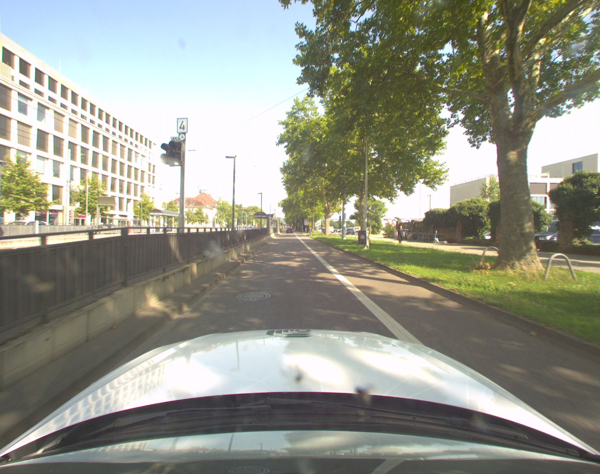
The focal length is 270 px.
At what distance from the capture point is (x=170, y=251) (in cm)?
590

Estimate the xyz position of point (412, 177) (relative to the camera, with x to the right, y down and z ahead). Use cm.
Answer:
(830, -440, 2075)

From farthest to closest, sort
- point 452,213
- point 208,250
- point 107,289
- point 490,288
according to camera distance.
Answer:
point 452,213
point 208,250
point 490,288
point 107,289

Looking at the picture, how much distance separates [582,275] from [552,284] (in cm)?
211

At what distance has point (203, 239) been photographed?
8379 mm

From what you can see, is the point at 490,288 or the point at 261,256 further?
the point at 261,256

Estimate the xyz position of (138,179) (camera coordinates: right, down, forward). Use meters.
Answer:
(-38.69, -13.54, 62.30)

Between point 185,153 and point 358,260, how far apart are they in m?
8.68

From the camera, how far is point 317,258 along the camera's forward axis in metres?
13.5

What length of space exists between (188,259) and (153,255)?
1821mm

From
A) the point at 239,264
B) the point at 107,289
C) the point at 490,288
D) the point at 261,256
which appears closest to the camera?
the point at 107,289

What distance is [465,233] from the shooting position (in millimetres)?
25046

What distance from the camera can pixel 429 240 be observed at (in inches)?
1058

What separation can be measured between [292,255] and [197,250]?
758cm

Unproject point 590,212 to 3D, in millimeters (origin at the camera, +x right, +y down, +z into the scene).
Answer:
(15127, -1259, 15126)

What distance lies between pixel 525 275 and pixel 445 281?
249 centimetres

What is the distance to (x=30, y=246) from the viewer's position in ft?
43.9

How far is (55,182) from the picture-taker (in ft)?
129

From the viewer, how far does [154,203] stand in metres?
54.2

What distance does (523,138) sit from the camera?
334 inches

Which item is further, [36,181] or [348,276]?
[36,181]

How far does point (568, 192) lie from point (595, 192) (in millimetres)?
1095

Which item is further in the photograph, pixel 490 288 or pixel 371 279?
pixel 371 279
